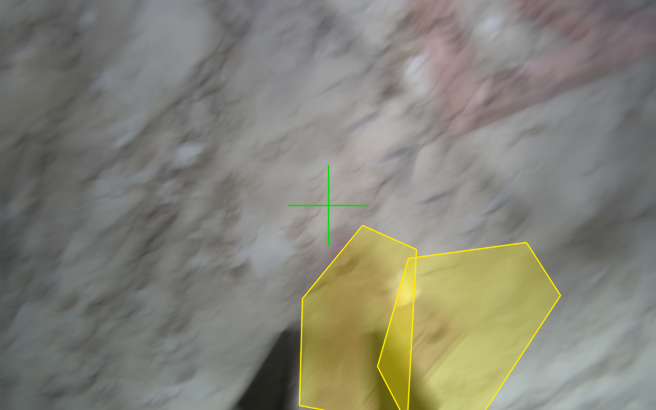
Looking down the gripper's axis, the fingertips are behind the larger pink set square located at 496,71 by 1.4 inches.
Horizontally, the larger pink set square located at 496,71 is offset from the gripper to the right.
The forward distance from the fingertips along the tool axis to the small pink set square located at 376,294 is 0.3 inches.
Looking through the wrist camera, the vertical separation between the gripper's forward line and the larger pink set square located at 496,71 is 3.6 inches up.
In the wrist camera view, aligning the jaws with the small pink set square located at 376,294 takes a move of 0.7 inches to the right and 0.6 inches up.
